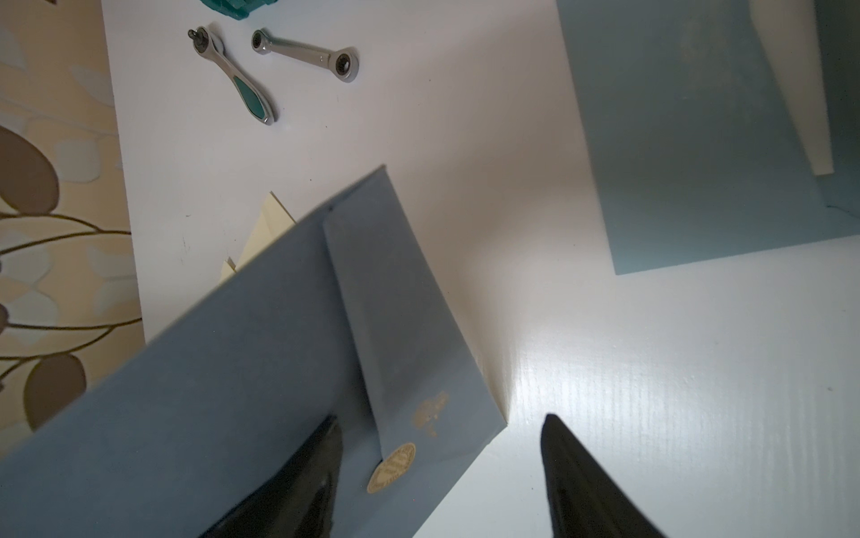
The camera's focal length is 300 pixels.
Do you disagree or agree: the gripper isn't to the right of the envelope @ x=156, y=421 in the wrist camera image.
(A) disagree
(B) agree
(A) disagree
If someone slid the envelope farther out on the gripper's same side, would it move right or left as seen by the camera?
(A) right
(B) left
(B) left
